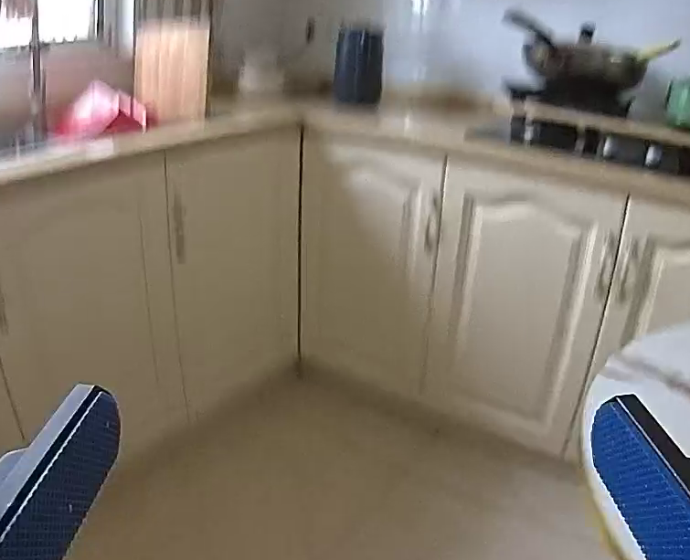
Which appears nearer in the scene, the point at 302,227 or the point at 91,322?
the point at 91,322

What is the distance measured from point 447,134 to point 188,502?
40.10 inches

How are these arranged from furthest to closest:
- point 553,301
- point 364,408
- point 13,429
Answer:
1. point 364,408
2. point 553,301
3. point 13,429

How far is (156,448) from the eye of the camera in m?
1.37

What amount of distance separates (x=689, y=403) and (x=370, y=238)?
3.418 feet

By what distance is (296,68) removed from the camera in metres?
2.06

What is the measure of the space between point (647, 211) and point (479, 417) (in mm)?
688

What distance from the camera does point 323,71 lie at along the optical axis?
6.783 feet

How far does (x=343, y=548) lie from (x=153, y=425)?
1.718ft

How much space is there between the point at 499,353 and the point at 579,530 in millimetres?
469

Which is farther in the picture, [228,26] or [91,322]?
[228,26]

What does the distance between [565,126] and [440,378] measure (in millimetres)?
711

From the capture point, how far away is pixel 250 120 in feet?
4.37

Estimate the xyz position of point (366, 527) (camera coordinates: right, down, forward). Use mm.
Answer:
(44, 534, 1191)

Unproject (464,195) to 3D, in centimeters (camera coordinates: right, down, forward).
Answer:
(26.8, -18.8, 129.0)

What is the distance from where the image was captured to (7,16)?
113.9cm

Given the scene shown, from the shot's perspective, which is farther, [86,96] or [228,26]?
[228,26]

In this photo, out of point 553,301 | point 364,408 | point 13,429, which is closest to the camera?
point 13,429

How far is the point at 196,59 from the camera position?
4.436 ft

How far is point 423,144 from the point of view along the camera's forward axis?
1307 millimetres

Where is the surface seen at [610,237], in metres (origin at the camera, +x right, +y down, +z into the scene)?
(0.545, -0.079, 1.120)

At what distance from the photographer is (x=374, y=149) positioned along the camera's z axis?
139.0 cm

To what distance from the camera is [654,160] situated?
111.1 centimetres
